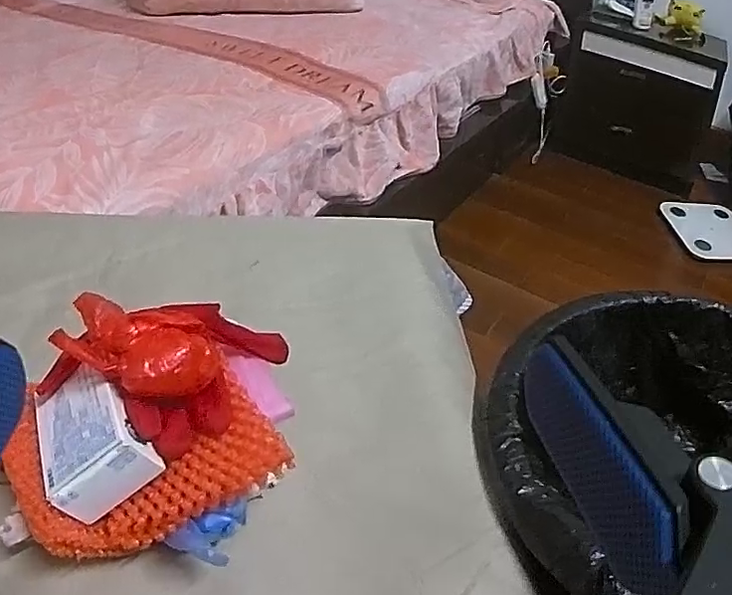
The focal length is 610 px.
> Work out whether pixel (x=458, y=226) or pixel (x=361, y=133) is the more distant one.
pixel (x=458, y=226)
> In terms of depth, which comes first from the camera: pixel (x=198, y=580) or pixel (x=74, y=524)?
pixel (x=74, y=524)
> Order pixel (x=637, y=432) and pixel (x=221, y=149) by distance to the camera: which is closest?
pixel (x=637, y=432)
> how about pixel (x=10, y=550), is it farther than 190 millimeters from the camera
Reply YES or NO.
YES
